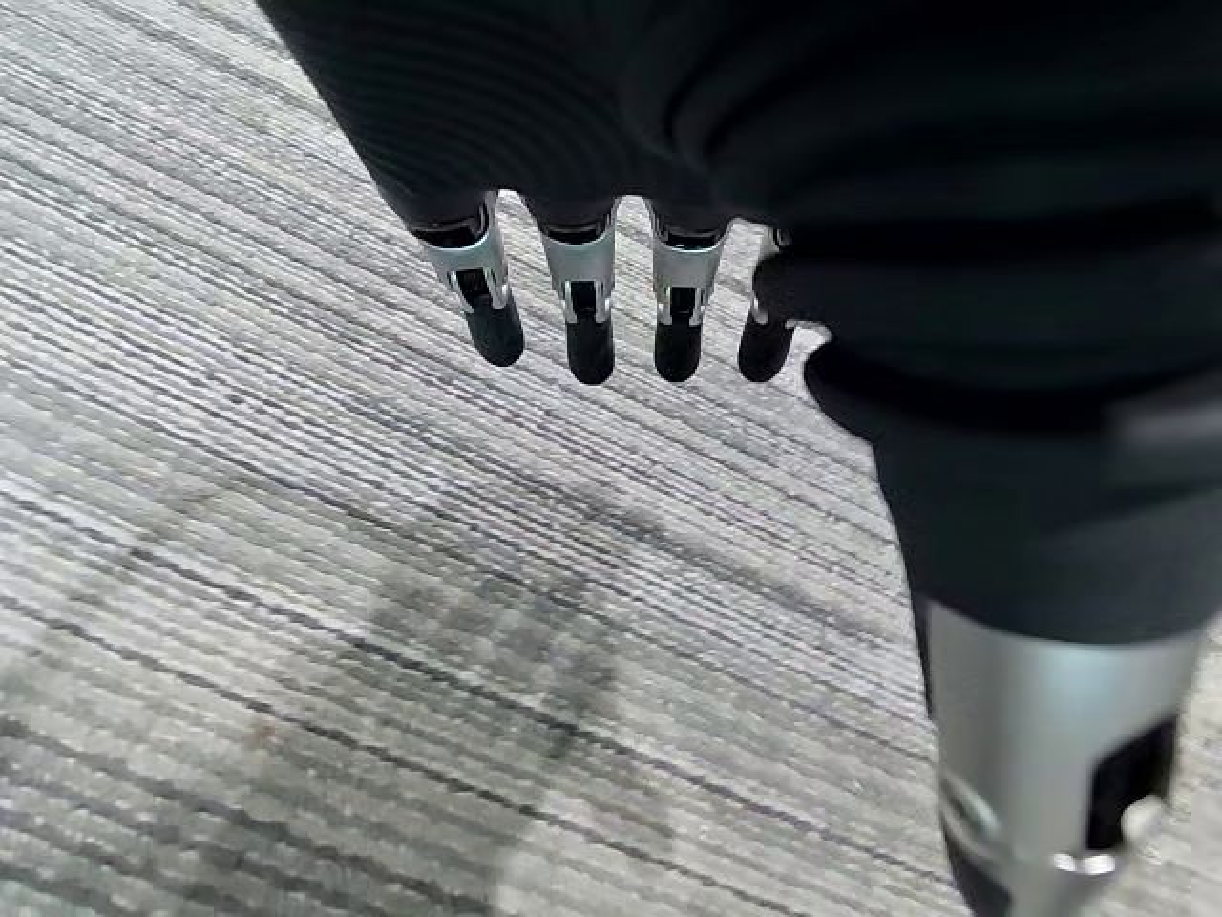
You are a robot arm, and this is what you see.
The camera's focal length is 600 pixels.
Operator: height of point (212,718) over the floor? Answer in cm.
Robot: 0.0 centimeters
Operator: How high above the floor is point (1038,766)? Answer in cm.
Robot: 17.1 centimeters
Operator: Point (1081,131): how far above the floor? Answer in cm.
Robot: 21.2 centimeters
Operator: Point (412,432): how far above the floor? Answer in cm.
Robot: 0.0 centimeters
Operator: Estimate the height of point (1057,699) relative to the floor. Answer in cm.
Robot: 17.8 centimeters
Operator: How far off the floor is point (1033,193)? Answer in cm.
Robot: 20.8 centimeters
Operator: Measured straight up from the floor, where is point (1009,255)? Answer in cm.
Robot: 20.4 centimeters
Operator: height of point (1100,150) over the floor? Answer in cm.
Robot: 21.2 centimeters
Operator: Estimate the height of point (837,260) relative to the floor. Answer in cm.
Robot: 19.4 centimeters
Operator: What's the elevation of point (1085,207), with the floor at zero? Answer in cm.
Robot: 20.9 centimeters
